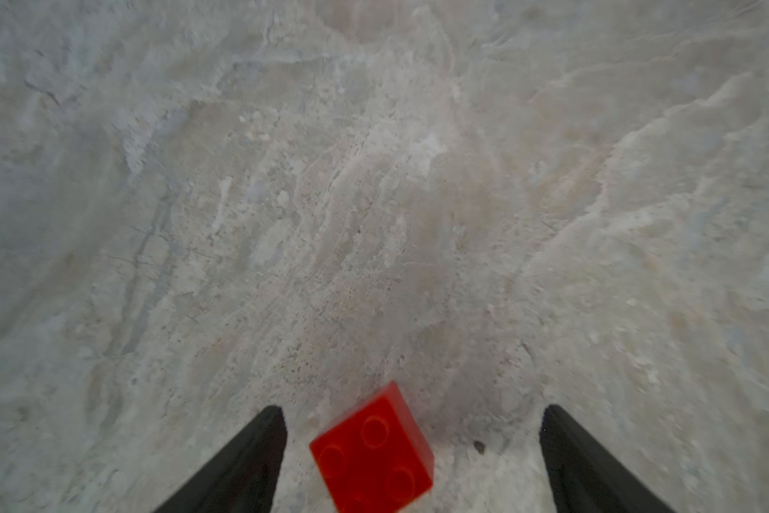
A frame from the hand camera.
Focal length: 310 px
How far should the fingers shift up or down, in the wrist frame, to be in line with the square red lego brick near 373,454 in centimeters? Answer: Down: 1.5 cm
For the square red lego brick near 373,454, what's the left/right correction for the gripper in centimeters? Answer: Left: 1.3 cm
